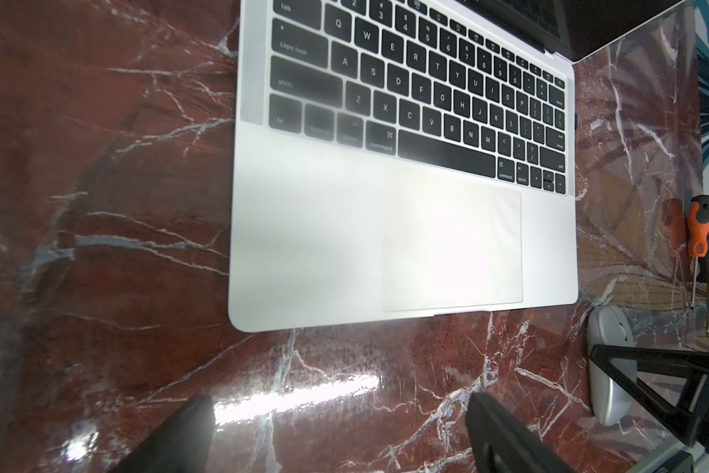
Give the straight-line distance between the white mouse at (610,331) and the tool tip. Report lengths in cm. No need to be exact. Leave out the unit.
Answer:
34
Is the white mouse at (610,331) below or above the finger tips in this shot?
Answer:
above
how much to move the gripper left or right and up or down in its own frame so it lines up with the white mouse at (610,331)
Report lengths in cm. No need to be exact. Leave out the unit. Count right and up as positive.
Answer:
[27, -12]
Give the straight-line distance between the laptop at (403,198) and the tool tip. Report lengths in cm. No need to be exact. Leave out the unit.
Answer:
12
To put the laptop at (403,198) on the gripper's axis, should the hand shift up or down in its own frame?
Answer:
up
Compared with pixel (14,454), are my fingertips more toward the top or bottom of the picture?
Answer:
top
